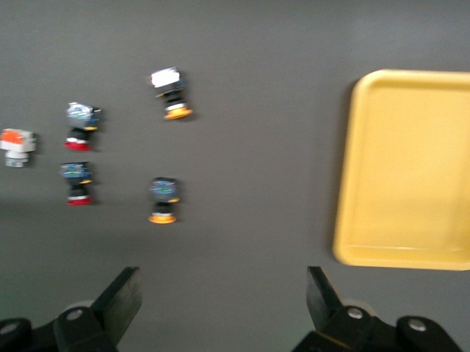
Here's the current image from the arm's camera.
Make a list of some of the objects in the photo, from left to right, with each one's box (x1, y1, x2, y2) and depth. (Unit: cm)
1. small white orange toy: [0, 128, 36, 167], 48.8 cm
2. small black toy figure: [61, 162, 93, 205], 49.1 cm
3. small black toy figure: [64, 102, 101, 151], 46.7 cm
4. small black toy figure: [149, 177, 179, 224], 48.9 cm
5. small black toy figure: [150, 67, 192, 120], 45.0 cm
6. yellow plastic tray: [333, 70, 470, 270], 50.0 cm

